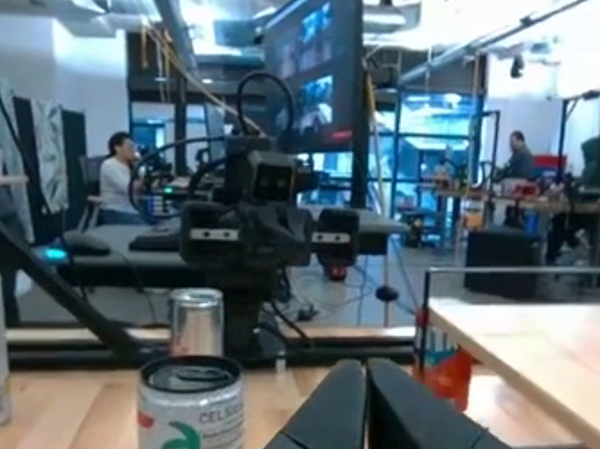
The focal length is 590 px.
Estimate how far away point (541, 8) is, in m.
4.54
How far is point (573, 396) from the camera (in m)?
0.33
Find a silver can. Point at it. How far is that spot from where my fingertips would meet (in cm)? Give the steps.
Where the fingertips would meet: at (371, 381), depth ~ 10.9 cm
Silver can: at (193, 410), depth ~ 28.7 cm
Forward = object depth - fingertip depth = 28.7 - 10.9 = 17.8 cm
Right of the fingertips ~ -7.0 cm
Down from the fingertips ~ 4.5 cm
Straight-line distance = sqrt(forward**2 + right**2 + down**2) = sqrt(17.8**2 + (-7.0)**2 + 4.5**2) = 19.6 cm
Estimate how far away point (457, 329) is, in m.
0.46
